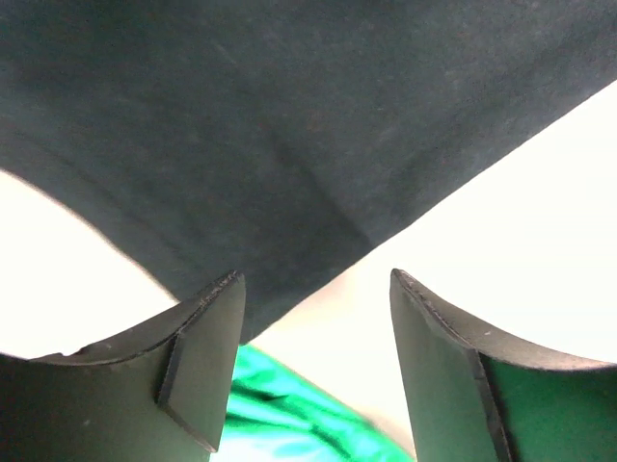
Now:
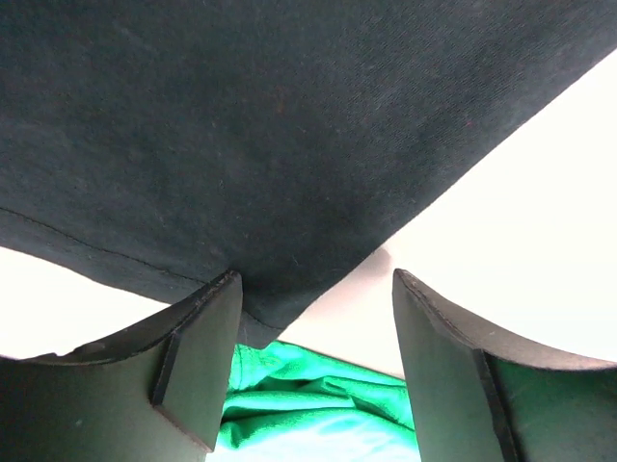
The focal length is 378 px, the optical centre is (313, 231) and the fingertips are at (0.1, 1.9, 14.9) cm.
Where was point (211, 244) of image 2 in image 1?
[223, 233]
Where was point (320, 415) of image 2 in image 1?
[279, 430]
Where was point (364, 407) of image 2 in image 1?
[321, 434]
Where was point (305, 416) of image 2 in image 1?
[265, 427]
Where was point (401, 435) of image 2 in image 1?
out of view
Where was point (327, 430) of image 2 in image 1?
[282, 452]
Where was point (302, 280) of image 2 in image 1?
[291, 280]
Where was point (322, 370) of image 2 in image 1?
[289, 386]
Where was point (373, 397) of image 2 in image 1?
[331, 426]
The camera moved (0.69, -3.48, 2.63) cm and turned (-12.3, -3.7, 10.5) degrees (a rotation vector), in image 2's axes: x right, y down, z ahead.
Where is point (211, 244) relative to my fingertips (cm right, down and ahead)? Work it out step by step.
Match in image 1: (223, 233)
Lens distortion: small
Corrected for the turn = (223, 233) rotated by (12.3, 3.7, -10.5) degrees = (241, 166)
Parallax in y = 166 − 244 = -78 px
Pixels from centre = 166 − 231 = -65 px
Depth = (focal length × move down − pixels from centre × move ahead) ÷ parallax = (378 × (-3.48) − (-65) × 2.63) ÷ (-78) = (-1315.44 − (-170.95)) ÷ (-78) = -1144.49 ÷ (-78) = 14.7 cm
Right of the camera = (x − centre x) × depth ÷ focal length = (211 − 313) × 14.7 ÷ 378 = -4.0 cm
Down from the camera = (y − centre y) × depth ÷ focal length = (244 − 231) × 14.7 ÷ 378 = 0.5 cm
From the fingertips = (right, down, depth) − fingertips = (-4.0, 0.5, 14.7) − (0.1, 1.9, 14.9) = (-4.1, -1.4, -0.2) cm
Would the fingertips close on that exact spot? maybe
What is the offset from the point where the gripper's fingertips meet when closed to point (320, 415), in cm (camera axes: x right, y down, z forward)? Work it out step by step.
Match in image 1: (279, 430)
Lens distortion: small
Corrected for the turn = (279, 430) rotated by (12.3, 3.7, -10.5) degrees = (332, 336)
Parallax in y = 336 − 415 = -79 px
Pixels from centre = 336 − 231 = 105 px
Depth = (focal length × move down − pixels from centre × move ahead) ÷ parallax = (378 × (-3.48) − 105 × 2.63) ÷ (-79) = (-1315.44 − 276.15) ÷ (-79) = -1591.59 ÷ (-79) = 20.1 cm
Right of the camera = (x − centre x) × depth ÷ focal length = (320 − 313) × 20.1 ÷ 378 = 0.4 cm
Down from the camera = (y − centre y) × depth ÷ focal length = (415 − 231) × 20.1 ÷ 378 = 9.8 cm
From the fingertips = (right, down, depth) − fingertips = (0.4, 9.8, 20.1) − (0.1, 1.9, 14.9) = (0.3, 7.9, 5.2) cm
Would the fingertips close on that exact spot? no
